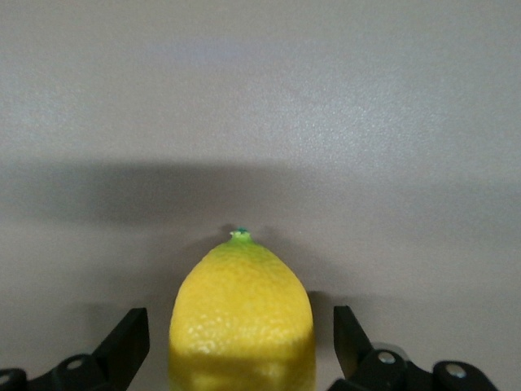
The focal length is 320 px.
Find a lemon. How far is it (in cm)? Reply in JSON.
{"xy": [242, 336], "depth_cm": 10.5}
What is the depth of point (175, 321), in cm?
11.8
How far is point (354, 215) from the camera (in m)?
0.155
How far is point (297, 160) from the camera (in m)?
0.151
